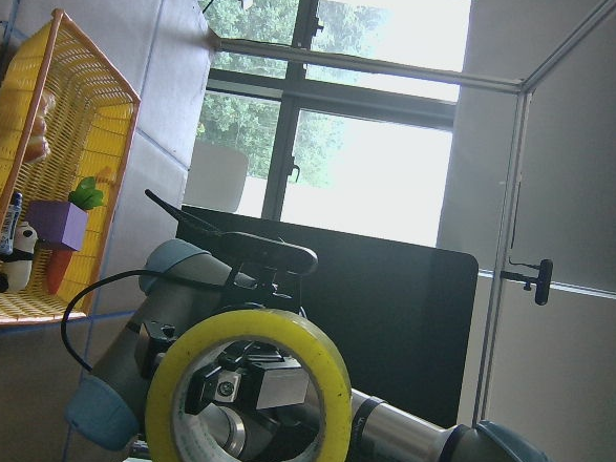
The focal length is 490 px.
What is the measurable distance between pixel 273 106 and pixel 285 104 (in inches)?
3.19

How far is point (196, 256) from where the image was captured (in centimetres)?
56.7

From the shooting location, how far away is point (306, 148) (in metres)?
2.805

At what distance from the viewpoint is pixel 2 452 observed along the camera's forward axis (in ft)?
2.435

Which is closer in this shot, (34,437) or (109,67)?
(109,67)

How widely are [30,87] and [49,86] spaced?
123 mm

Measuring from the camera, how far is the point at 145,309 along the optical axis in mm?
529

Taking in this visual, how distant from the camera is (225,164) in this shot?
257.6 cm

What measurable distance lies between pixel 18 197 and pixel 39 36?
203 millimetres

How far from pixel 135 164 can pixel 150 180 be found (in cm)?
9.6

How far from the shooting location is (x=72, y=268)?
2.664 ft

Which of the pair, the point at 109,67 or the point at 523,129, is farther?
the point at 523,129

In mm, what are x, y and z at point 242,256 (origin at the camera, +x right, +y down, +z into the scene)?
(-58, 23, 438)

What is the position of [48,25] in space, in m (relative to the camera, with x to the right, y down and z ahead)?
(-0.320, -0.253, 0.604)

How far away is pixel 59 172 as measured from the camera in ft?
2.528

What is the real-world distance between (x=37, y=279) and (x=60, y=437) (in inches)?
13.87

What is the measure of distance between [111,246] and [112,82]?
1.163ft

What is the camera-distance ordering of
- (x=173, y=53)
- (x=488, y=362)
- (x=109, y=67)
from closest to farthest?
(x=109, y=67) → (x=173, y=53) → (x=488, y=362)

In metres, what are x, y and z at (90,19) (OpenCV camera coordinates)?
(-0.353, -0.344, 0.796)

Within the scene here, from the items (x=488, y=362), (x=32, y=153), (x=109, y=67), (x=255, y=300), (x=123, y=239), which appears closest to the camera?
(x=255, y=300)

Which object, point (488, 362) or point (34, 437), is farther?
point (488, 362)

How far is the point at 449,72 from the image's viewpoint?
1.366 m

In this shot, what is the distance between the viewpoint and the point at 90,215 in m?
0.827
